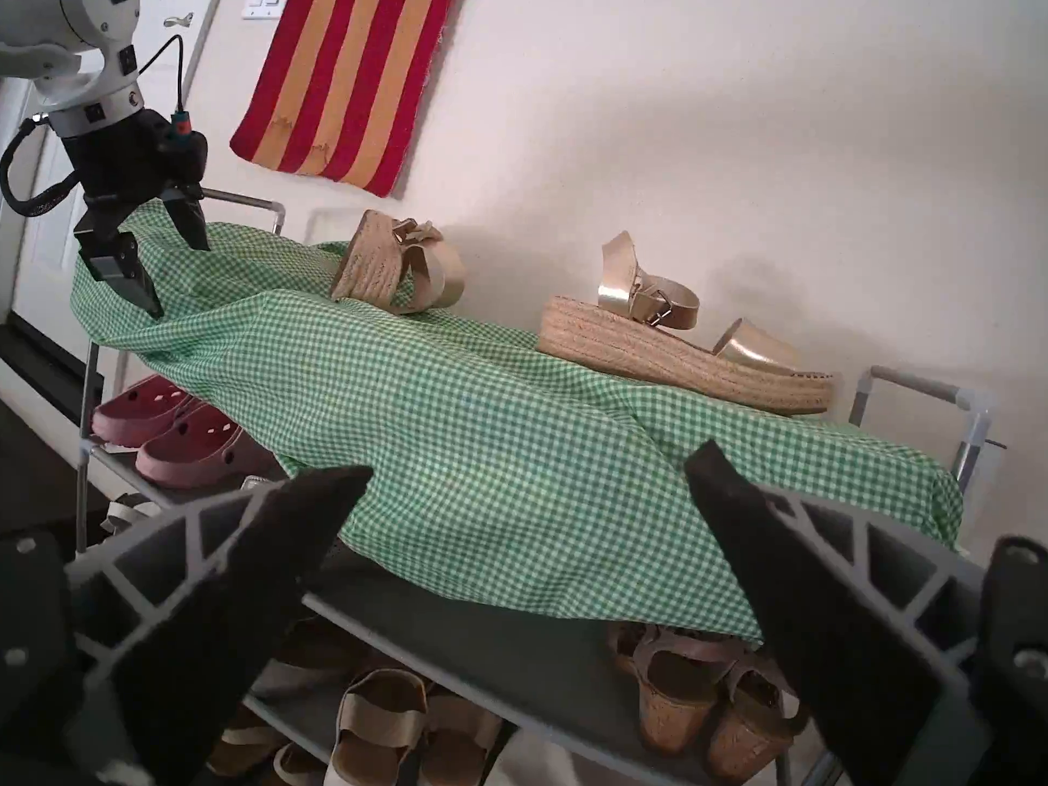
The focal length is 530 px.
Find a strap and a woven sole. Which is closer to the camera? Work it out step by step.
Strap: at (447, 713), depth ≈ 52.0 cm
Woven sole: at (577, 332), depth ≈ 43.4 cm
Comparison: 43.4 < 52.0
Closer to the camera: woven sole
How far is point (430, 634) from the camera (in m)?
0.470
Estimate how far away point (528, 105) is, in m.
0.725
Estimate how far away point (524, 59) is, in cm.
72.8
